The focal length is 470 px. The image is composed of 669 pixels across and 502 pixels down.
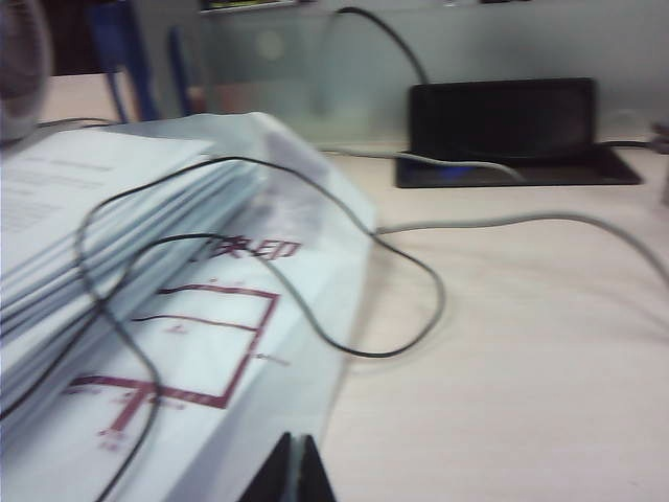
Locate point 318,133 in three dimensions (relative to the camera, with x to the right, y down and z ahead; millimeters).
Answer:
(-35, -167, 664)

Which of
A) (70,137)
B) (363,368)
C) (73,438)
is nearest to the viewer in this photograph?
(73,438)

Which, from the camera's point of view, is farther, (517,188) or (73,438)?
(517,188)

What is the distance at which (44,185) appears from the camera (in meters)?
0.381

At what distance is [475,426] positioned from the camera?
265 millimetres

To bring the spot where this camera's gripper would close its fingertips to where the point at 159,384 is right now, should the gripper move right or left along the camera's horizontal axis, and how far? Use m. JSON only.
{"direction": "left", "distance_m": 0.094}

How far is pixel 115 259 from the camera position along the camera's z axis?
304 millimetres

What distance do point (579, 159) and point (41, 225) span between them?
0.549 meters

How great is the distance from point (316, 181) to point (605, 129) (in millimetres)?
422

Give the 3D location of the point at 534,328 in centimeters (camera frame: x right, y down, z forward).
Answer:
(13.1, 5.3, 32.7)

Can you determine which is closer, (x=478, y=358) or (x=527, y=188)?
(x=478, y=358)

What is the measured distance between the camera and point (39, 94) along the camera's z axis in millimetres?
598

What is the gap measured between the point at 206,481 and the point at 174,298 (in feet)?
0.444

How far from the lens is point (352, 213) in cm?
39.3

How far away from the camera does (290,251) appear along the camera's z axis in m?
0.371

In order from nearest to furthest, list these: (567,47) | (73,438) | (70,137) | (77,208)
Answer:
(73,438) < (77,208) < (70,137) < (567,47)

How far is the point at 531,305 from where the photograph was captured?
1.140 feet

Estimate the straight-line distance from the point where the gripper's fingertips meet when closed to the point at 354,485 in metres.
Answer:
0.166

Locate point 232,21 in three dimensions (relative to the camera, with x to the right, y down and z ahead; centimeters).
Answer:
(-13.9, -28.9, 59.8)

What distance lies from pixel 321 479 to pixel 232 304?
0.826ft

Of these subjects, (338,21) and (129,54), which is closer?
(129,54)

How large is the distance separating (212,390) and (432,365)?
0.446 ft

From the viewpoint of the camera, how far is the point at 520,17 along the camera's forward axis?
56.1 cm

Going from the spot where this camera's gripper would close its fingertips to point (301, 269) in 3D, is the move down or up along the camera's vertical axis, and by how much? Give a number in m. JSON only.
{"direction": "up", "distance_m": 0.025}

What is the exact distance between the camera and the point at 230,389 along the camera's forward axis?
0.869 feet

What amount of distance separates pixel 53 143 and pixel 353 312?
353 millimetres

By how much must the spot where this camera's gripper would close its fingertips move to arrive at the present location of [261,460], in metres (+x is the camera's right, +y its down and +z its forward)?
(-0.033, 0.070, 0.151)
